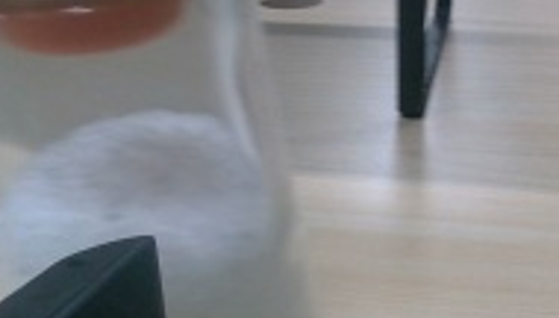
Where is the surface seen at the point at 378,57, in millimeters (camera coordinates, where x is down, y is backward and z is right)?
(-62, -396, 61)

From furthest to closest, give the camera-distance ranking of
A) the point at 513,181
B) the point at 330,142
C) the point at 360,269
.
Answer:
the point at 330,142 > the point at 513,181 > the point at 360,269

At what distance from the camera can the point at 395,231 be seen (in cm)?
21.6

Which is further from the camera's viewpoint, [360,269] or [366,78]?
[366,78]

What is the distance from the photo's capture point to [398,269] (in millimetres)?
195

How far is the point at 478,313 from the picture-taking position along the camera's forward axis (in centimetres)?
17.1

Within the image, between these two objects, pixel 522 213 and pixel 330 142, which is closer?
pixel 522 213

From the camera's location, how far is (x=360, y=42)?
428 millimetres

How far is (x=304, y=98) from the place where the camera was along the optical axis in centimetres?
34.2

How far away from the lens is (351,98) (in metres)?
0.34

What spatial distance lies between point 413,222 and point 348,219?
0.02 metres

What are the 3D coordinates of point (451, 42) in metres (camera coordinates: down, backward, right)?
(-0.077, -0.417, 0.114)

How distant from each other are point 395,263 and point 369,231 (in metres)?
0.02

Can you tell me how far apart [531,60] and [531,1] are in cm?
16.4

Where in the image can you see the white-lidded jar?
(127, 195)

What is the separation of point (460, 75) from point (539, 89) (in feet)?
0.16

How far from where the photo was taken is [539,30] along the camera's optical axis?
42.9 cm

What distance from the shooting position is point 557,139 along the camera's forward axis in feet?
0.89
